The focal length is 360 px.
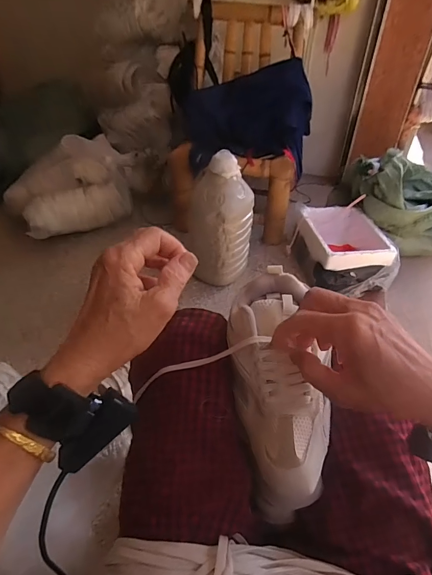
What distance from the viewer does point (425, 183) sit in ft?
5.311

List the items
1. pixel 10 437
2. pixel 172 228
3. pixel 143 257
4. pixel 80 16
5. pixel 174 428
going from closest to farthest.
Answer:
pixel 10 437
pixel 143 257
pixel 174 428
pixel 172 228
pixel 80 16

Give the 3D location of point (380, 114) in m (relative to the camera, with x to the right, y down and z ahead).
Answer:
(0.772, -0.777, 1.800)

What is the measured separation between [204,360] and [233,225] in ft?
2.771

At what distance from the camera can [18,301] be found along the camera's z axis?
46.75 inches

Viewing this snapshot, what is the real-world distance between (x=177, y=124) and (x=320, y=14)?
716 millimetres

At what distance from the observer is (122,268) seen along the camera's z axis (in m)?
0.284

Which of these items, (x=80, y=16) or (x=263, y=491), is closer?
(x=263, y=491)

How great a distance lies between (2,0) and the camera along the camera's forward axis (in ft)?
7.501

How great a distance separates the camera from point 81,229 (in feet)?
4.831

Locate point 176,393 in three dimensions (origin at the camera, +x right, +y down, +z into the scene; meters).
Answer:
(-0.040, 0.111, 0.363)

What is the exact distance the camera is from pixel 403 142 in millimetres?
1906

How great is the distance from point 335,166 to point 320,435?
1888mm

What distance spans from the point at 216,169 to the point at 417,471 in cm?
98.5

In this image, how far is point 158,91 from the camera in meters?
1.602

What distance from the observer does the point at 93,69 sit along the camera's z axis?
243.4cm

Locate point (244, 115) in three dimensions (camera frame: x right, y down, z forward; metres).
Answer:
(0.110, -0.591, 1.412)

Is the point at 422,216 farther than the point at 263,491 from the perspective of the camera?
Yes

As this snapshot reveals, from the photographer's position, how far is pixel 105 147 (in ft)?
5.208

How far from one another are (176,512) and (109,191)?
136.9 cm

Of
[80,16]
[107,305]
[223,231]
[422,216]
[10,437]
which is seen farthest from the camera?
[80,16]

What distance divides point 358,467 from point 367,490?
0.071 ft

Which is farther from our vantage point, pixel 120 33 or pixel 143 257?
pixel 120 33
